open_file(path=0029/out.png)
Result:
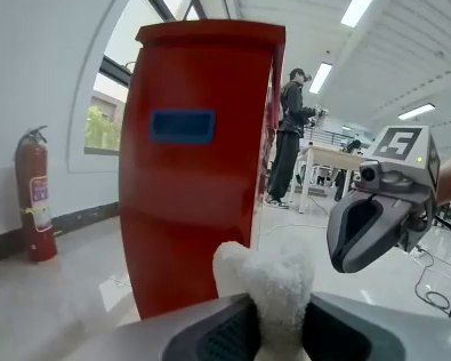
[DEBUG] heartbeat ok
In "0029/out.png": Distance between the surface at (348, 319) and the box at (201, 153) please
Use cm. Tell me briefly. Somewhere around 18.6 cm.
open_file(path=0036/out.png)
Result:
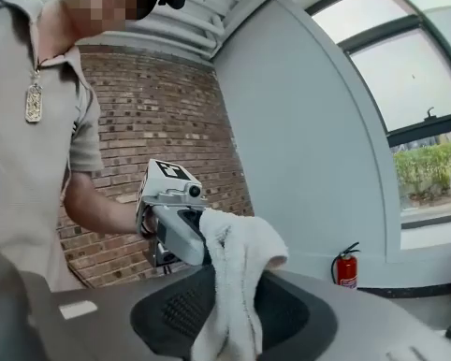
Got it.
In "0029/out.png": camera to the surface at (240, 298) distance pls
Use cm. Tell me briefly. About 8.5 cm from the camera.
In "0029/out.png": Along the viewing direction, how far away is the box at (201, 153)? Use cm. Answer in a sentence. It's 19.2 cm away.
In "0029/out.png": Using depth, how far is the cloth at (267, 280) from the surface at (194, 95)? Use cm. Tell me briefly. Roughly 19.4 cm in a straight line.
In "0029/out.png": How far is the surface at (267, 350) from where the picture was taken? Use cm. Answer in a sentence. The camera is 7.5 cm from the surface at (267, 350).
